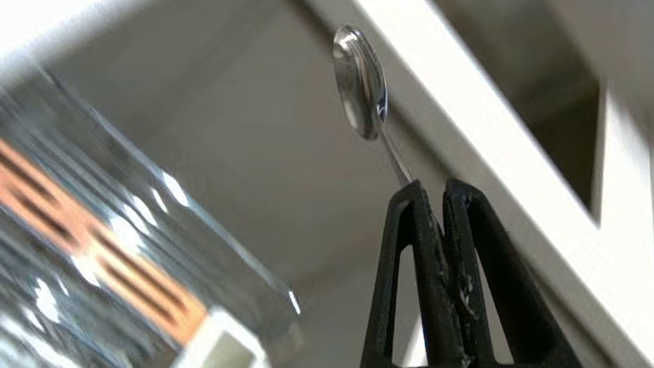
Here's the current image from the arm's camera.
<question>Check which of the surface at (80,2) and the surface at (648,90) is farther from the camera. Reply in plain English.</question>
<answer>My answer is the surface at (648,90).</answer>
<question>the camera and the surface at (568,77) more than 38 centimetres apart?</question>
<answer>Yes</answer>
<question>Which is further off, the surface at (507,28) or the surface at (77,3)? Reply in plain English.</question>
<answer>the surface at (507,28)</answer>
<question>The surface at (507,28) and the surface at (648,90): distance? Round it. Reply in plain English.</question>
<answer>I get 30 centimetres.</answer>
